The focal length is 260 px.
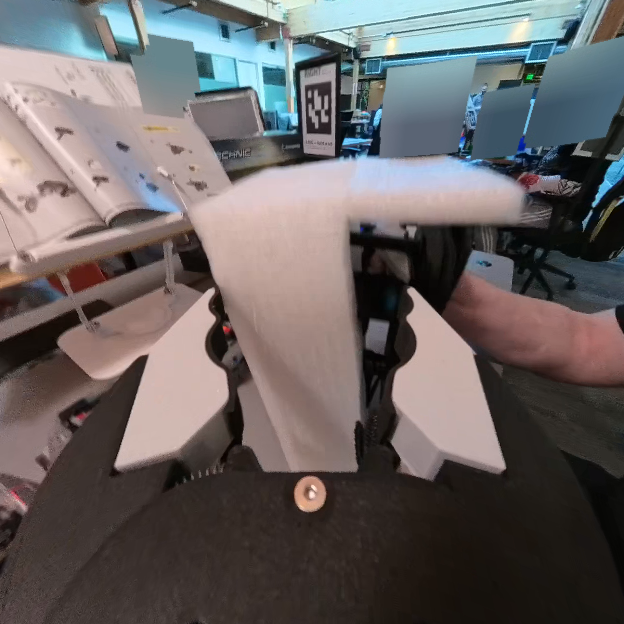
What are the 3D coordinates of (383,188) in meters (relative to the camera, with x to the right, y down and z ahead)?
(0.028, -0.049, 0.103)

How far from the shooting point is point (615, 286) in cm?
199.4

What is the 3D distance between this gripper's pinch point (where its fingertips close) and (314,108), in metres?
1.122

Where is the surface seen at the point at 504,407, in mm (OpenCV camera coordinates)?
(51, 25, 69)

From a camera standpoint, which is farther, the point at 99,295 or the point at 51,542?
the point at 99,295

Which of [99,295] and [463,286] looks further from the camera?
[99,295]

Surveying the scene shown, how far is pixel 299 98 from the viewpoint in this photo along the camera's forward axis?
1.020 m

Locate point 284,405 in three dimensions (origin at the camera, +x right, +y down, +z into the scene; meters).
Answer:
(-0.017, 0.059, 0.164)

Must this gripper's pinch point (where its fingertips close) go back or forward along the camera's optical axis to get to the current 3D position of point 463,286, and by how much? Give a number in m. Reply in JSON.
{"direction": "forward", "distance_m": 0.162}

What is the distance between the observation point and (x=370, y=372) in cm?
23.2

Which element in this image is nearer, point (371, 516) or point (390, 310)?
point (371, 516)

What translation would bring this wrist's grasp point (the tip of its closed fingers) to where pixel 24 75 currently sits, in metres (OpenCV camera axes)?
(-0.383, -0.299, 0.196)

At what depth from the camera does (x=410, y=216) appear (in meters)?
0.099

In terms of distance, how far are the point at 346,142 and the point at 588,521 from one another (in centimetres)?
423.2

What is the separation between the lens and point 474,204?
9.1 cm

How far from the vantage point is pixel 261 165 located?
24.92 inches

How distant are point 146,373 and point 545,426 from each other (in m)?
1.541

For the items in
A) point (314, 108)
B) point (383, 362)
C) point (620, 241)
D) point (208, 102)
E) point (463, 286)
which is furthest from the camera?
point (620, 241)

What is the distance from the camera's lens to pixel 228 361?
1.123ft

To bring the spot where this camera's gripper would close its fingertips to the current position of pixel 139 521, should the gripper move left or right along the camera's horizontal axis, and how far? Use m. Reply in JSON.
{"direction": "left", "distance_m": 0.030}

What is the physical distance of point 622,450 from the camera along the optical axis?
103.4 cm

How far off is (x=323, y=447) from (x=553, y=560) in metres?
0.145

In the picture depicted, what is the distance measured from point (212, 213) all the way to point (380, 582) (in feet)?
0.412

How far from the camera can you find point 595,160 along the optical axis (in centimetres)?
128.9

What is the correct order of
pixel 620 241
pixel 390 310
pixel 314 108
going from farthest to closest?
pixel 620 241 → pixel 314 108 → pixel 390 310

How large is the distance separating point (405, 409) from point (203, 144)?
0.582m

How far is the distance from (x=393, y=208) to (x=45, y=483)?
123mm
